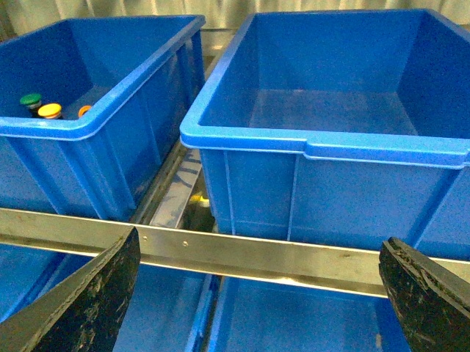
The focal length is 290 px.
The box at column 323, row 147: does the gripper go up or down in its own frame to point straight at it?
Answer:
down
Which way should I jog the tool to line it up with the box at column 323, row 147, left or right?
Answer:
right
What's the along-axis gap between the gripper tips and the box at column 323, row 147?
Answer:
roughly 14.5 centimeters
